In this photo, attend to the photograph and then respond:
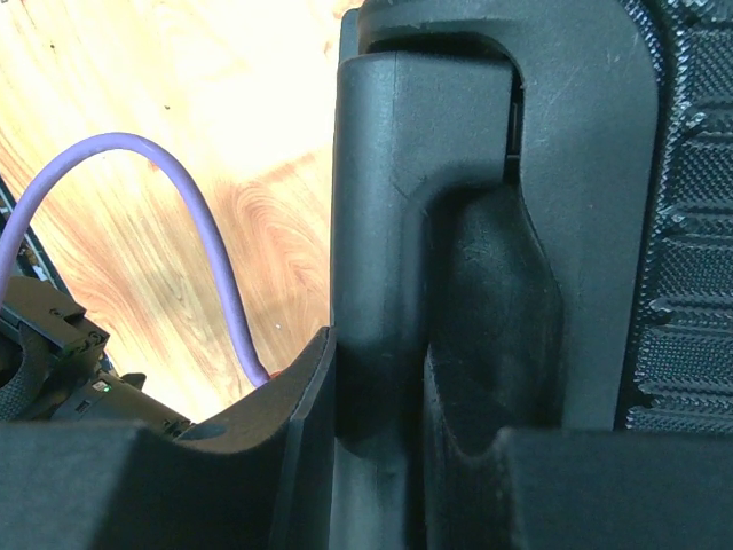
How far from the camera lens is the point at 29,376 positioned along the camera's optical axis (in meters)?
0.234

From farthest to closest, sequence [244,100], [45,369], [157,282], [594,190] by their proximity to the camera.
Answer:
[157,282] → [244,100] → [45,369] → [594,190]

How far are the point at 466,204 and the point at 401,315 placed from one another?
32mm

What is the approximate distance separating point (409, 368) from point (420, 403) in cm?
1.0

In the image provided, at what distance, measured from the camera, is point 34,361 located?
23.7 cm

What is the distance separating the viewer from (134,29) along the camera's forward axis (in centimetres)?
32.9

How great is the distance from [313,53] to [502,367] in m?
0.255

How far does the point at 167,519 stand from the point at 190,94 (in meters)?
0.334

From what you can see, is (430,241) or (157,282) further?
(157,282)

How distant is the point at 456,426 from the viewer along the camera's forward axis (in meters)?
0.073

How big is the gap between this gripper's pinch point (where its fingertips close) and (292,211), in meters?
0.205

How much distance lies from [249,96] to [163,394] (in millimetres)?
233

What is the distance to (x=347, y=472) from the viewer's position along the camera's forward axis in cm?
12.8

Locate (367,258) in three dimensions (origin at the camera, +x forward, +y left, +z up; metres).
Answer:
(0.122, 0.000, 0.004)

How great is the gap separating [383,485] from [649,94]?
0.111 metres

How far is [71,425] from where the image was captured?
1.41 inches

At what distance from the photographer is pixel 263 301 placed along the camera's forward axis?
1.170ft

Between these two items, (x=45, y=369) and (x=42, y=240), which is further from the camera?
(x=42, y=240)

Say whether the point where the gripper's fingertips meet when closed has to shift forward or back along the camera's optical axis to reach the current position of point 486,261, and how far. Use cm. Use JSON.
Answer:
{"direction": "back", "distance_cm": 2.7}

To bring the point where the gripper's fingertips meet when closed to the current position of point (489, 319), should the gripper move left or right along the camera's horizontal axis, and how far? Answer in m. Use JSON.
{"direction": "right", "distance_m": 0.027}

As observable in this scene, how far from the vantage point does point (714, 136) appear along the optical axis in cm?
9.6

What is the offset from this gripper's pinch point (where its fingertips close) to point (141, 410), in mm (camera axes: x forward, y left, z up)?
(108, 118, -50)

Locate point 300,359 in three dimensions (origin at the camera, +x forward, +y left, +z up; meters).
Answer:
(0.114, 0.015, -0.019)

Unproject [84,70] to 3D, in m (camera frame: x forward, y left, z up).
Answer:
(0.343, 0.189, 0.138)

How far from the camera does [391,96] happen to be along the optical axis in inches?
4.47

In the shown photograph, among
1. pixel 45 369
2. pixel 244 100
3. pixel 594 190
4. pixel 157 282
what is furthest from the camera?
pixel 157 282

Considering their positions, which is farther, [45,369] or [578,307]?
[45,369]
